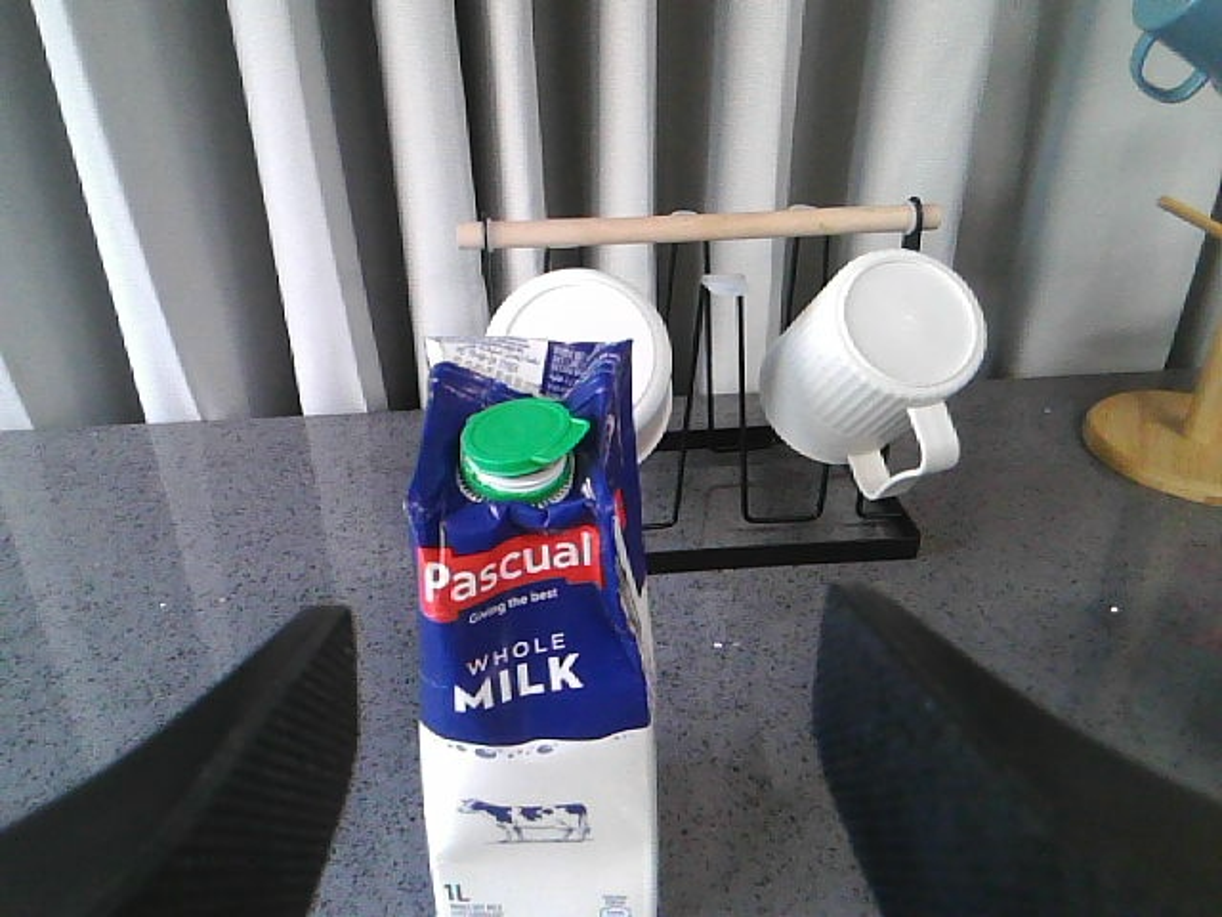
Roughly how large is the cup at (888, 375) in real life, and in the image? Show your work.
Physical size ≈ 11.2 cm
Edges: (814, 457), (969, 288)
Size in the image = √((969 − 814)² + (457 − 288)²) = 229 px
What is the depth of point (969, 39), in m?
0.576
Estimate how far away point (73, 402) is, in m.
0.657
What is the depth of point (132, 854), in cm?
6.6
